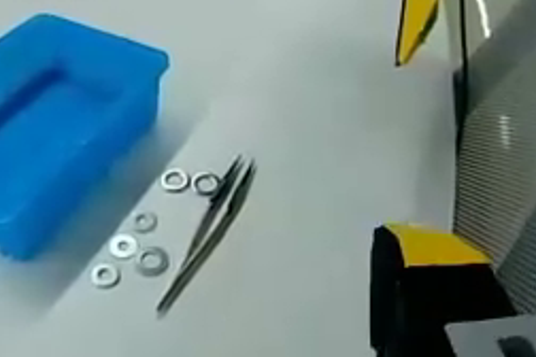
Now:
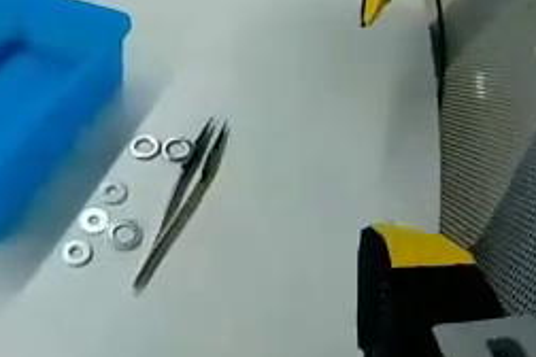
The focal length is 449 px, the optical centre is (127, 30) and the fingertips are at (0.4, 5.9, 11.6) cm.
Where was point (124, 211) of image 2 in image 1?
[152, 239]
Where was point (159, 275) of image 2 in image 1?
[182, 300]
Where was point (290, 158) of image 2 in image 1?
[314, 194]
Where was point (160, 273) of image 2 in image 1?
[184, 298]
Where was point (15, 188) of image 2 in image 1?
[50, 210]
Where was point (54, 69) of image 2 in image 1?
[91, 99]
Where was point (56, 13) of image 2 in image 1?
[96, 47]
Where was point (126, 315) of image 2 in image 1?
[149, 336]
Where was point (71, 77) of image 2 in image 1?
[107, 109]
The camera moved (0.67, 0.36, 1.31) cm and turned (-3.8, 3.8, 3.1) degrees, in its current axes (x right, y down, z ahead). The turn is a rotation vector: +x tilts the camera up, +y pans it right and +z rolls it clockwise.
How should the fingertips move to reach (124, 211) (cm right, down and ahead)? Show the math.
Same point in image 1: (152, 239)
Lens distortion: too large to triangulate
Depth ≈ 23.4 cm
Right of the camera ≈ -0.1 cm
Down from the camera ≈ 10.0 cm
From the fingertips = (right, down, depth) − fingertips = (-0.1, 10.0, 23.4) − (0.4, 5.9, 11.6) = (-0.5, 4.1, 11.8) cm
Between the fingers? no
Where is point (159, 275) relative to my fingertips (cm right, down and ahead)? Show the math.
Same point in image 1: (182, 300)
Lens distortion: too large to triangulate
Depth ≈ 20.1 cm
Right of the camera ≈ 1.6 cm
Down from the camera ≈ 12.3 cm
From the fingertips = (right, down, depth) − fingertips = (1.6, 12.3, 20.1) − (0.4, 5.9, 11.6) = (1.2, 6.4, 8.5) cm
Between the fingers? no
